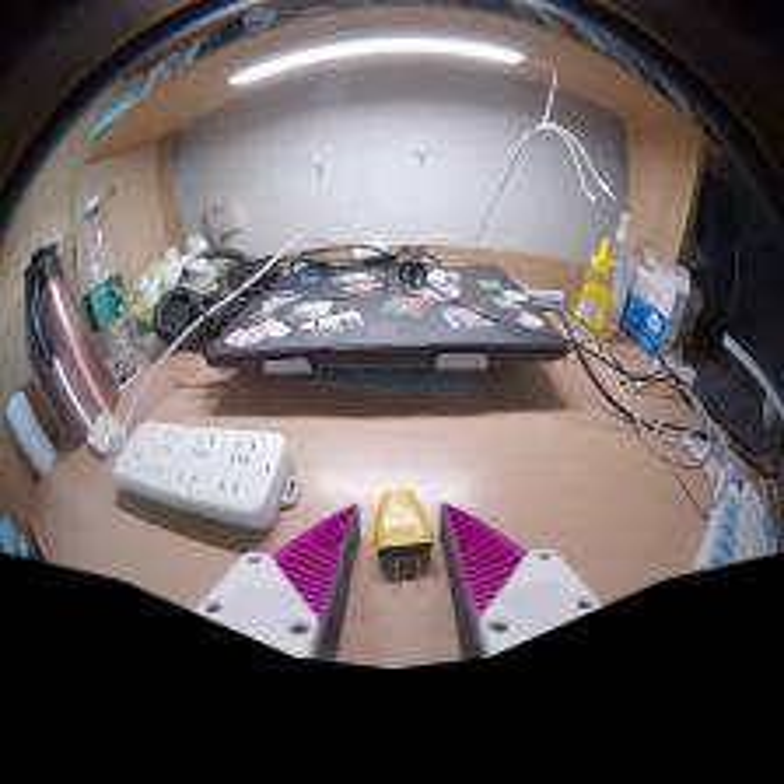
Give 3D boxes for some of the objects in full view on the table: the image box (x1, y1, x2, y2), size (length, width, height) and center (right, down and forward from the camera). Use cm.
1. white power strip: [116, 424, 298, 528]; [18.5, 7.4, 3.1]; [-16.3, 6.7, 20.5] cm

